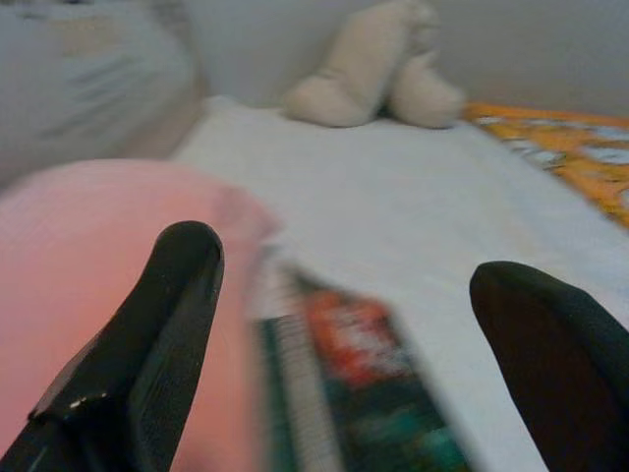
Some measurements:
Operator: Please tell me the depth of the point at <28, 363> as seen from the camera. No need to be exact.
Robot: roughly 17 cm
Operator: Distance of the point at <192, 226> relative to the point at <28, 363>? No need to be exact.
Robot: roughly 13 cm
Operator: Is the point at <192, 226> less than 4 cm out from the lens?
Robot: no
